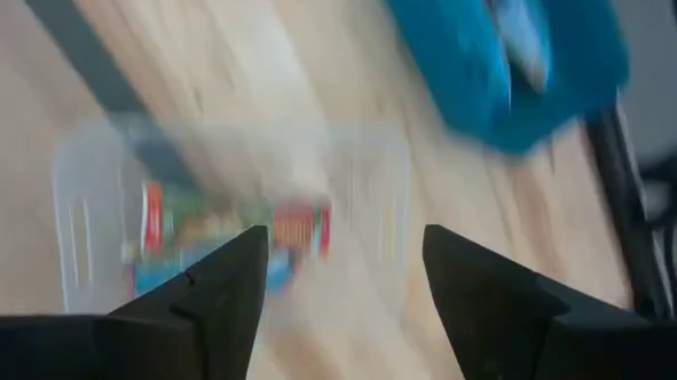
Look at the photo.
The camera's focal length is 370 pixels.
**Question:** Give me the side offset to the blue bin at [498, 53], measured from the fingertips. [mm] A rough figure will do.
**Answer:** 132 millimeters right

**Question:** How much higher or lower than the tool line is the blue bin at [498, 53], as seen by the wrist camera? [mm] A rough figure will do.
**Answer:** 44 millimeters up

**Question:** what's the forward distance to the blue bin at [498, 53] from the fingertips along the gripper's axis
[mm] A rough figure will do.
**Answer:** around 205 millimeters

